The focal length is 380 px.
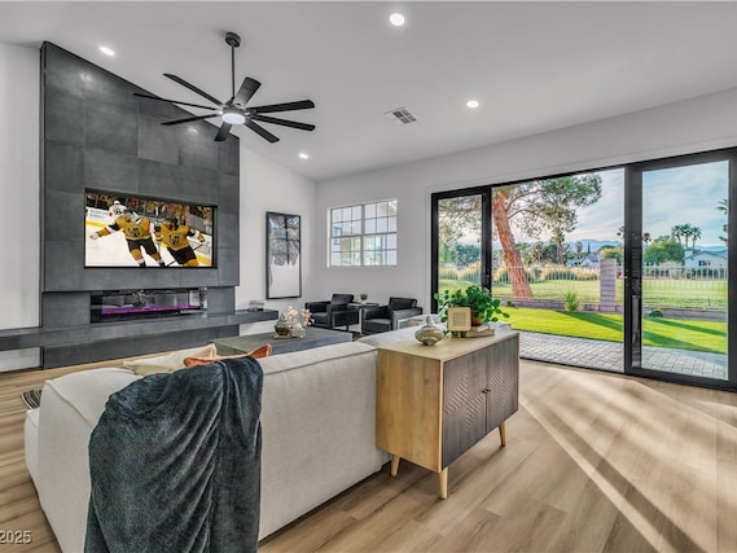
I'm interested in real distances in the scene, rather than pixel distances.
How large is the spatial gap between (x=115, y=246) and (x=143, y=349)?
4.66 feet

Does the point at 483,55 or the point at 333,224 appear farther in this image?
the point at 333,224

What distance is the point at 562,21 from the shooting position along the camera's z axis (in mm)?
2938

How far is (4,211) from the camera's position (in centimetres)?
434

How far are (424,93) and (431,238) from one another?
2255 mm

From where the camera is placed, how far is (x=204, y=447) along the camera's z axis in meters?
1.23

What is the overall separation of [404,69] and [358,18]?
73 cm

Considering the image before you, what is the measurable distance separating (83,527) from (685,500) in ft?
8.80

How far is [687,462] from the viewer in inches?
90.3

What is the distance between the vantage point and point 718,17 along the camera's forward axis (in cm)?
279

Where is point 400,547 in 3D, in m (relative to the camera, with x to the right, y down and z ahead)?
(0.14, 1.14, 1.60)

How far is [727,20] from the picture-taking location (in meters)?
2.81

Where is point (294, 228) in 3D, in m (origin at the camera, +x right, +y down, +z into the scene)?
(-1.40, -0.91, 7.28)

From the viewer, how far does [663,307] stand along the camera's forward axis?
403 cm

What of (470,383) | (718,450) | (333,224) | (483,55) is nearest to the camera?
(470,383)

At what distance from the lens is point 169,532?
1144 millimetres

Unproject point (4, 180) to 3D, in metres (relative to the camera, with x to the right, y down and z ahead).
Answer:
(-4.09, -1.08, 4.34)

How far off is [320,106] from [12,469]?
14.4 feet

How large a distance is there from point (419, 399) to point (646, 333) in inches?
141

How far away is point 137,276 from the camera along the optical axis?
5148 mm

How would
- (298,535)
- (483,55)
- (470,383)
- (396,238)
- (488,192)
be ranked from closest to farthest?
(298,535) → (470,383) → (483,55) → (488,192) → (396,238)

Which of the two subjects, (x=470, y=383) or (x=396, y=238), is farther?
(x=396, y=238)
